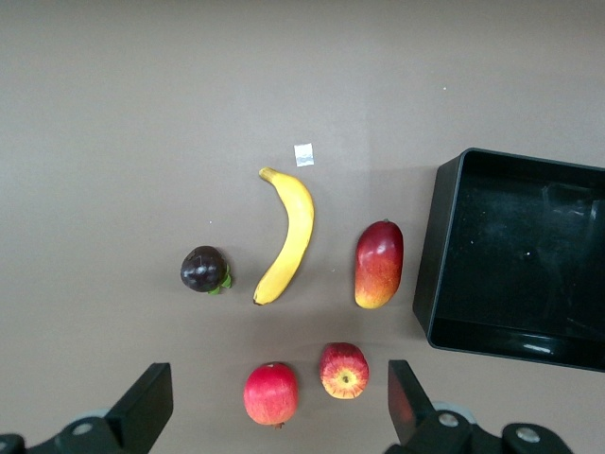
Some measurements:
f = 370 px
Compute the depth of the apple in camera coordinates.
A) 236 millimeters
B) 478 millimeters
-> B) 478 millimeters
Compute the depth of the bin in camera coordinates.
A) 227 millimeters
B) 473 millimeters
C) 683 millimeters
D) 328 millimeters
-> B) 473 millimeters
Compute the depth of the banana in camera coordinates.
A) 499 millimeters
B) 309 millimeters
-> A) 499 millimeters
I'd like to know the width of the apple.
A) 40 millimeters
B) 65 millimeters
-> B) 65 millimeters
